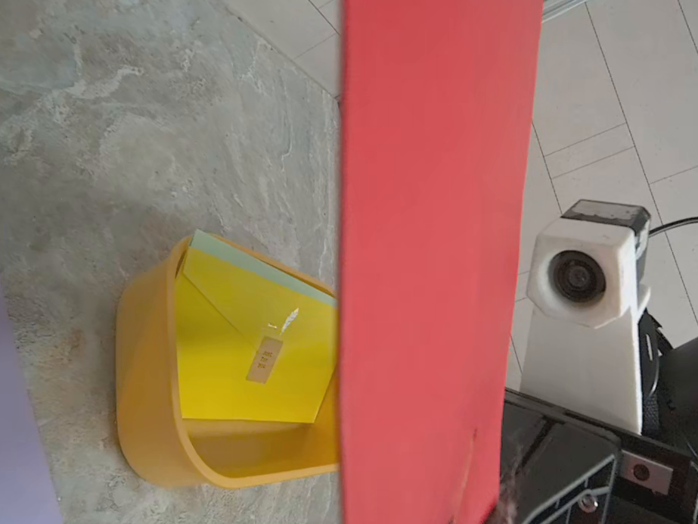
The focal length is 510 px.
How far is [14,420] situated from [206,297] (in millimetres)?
124

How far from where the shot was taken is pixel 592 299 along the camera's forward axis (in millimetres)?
176

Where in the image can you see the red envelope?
[430, 181]

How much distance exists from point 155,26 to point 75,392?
1.054ft

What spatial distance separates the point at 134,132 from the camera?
0.426 meters

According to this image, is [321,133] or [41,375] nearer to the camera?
[41,375]

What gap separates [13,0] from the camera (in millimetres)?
368

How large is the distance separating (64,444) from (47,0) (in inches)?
11.46

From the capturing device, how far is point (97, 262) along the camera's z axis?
36.1 centimetres

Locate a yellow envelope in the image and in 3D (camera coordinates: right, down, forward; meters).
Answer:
[249,369], at (-0.076, 0.082, 0.423)

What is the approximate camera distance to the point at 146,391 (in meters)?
0.312

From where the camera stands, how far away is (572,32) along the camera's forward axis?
2.563 ft

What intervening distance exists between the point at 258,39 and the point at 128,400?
18.64 inches

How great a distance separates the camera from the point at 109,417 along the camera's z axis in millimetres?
335

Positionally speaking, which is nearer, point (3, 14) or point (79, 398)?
point (79, 398)

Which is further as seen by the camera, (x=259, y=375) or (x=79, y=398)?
(x=259, y=375)

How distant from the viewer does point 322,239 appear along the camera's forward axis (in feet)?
2.109

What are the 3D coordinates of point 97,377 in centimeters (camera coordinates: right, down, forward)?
(-15.3, 6.7, 33.8)

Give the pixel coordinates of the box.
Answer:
(147,387)

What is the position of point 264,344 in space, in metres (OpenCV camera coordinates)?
(-0.065, 0.062, 0.423)
